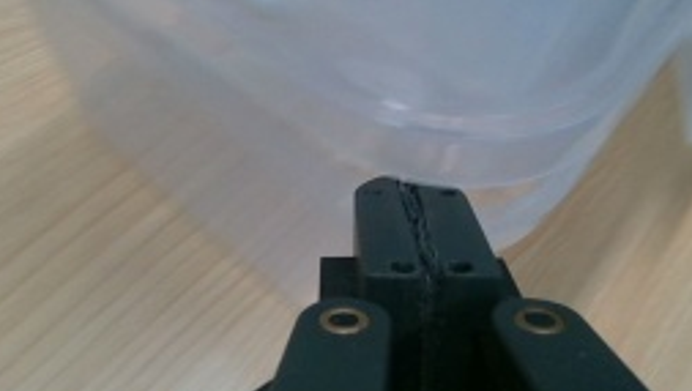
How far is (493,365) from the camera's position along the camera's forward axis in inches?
2.88

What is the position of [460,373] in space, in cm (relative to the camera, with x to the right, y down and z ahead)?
(1.6, 2.5, 8.2)

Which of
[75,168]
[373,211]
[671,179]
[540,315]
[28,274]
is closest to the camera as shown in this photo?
[540,315]

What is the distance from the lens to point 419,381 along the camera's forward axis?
8.3 centimetres

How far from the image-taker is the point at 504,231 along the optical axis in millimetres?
229

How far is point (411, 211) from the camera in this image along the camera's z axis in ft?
0.355

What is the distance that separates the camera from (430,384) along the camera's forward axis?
0.271ft

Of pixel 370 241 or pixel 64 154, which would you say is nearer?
pixel 370 241

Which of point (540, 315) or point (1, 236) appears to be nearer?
point (540, 315)

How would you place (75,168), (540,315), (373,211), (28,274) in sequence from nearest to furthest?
(540,315) < (373,211) < (28,274) < (75,168)

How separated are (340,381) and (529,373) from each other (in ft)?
0.066

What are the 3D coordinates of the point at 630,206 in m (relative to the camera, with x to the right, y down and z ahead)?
(0.118, 0.005, 0.245)

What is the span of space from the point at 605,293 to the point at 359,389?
0.620 feet

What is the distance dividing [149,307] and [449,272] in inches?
5.81

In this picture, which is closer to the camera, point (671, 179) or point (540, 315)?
point (540, 315)

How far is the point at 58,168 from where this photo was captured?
0.748ft

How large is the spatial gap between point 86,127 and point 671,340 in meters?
0.239

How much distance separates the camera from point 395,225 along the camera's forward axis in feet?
0.314

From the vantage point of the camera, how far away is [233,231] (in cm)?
22.1

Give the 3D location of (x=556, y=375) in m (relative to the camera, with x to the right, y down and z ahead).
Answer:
(0.022, 0.019, 0.063)

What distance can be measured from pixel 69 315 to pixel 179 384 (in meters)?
0.045

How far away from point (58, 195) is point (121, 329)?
0.061 metres

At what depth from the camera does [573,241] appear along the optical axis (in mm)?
234
